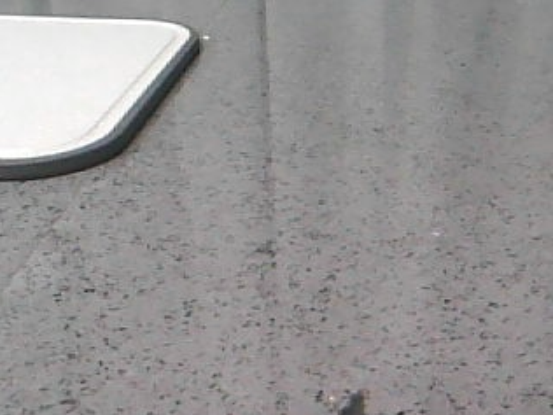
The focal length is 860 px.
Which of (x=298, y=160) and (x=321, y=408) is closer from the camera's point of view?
(x=321, y=408)

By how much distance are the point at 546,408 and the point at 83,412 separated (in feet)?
0.422

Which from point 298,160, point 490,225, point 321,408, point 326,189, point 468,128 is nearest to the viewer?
point 321,408

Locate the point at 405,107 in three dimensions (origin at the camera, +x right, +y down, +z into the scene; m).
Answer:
(0.068, -0.053, 0.459)

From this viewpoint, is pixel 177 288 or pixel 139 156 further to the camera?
pixel 139 156

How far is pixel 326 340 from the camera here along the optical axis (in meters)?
0.266

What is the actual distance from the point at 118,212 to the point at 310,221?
0.253 ft

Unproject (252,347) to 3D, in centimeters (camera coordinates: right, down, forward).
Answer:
(-0.7, 4.3, 26.4)

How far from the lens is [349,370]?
0.252m

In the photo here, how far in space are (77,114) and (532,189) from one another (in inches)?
8.61

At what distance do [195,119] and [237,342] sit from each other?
20.0cm

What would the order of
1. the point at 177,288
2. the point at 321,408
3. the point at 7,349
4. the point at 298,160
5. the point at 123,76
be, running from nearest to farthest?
the point at 321,408 < the point at 7,349 < the point at 177,288 < the point at 298,160 < the point at 123,76

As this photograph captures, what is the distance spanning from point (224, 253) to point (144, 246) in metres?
0.031

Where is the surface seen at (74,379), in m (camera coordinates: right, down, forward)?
(-0.059, 0.050, 0.252)

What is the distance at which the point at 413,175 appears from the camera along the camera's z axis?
14.91 inches

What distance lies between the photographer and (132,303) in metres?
0.289

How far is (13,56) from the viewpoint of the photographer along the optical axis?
0.519 meters

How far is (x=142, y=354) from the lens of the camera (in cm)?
26.2

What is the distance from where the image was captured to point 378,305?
11.19 inches

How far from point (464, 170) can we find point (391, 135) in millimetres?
52

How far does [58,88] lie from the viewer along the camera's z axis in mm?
467

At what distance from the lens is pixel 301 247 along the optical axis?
1.053 feet

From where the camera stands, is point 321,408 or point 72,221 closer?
point 321,408
